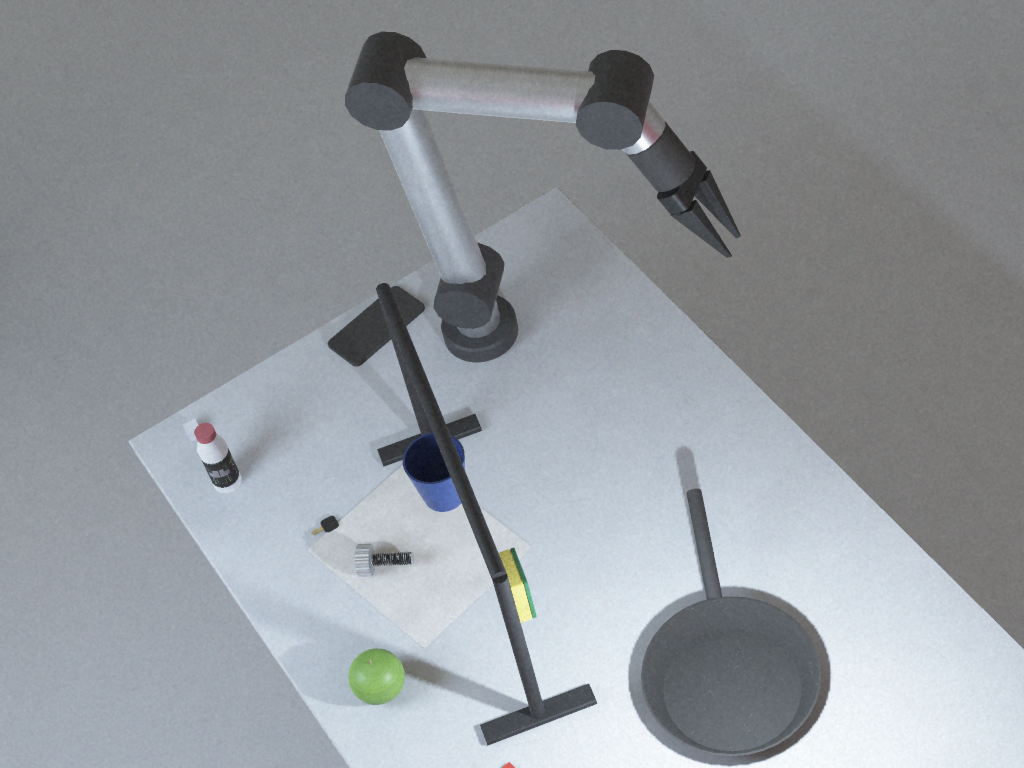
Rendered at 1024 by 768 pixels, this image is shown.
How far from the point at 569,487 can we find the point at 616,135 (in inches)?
21.89

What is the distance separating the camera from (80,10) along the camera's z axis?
4725mm

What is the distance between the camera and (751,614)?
101.43 inches

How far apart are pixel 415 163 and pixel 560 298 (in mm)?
460

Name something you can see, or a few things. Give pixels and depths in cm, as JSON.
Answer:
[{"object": "bolt", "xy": [373, 559], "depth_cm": 271.2}, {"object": "cup", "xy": [432, 472], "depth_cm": 248.0}]

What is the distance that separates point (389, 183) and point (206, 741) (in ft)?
4.542

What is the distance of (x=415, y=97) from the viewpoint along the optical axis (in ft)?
8.295

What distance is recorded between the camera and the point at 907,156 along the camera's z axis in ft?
13.216

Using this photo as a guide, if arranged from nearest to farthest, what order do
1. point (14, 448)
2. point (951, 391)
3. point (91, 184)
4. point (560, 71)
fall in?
point (560, 71)
point (951, 391)
point (14, 448)
point (91, 184)

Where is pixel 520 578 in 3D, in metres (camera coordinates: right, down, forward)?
(0.011, 0.243, 2.334)

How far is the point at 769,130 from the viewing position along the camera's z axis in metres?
4.133

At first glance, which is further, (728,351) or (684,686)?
(728,351)

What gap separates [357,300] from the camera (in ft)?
13.139

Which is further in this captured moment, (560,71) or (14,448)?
(14,448)

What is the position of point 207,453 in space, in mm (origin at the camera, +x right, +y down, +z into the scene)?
(-453, 103, 2785)

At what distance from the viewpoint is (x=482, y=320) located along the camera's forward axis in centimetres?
286.7

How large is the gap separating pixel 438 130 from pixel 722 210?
5.643ft

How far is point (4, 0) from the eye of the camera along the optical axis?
4.793 meters
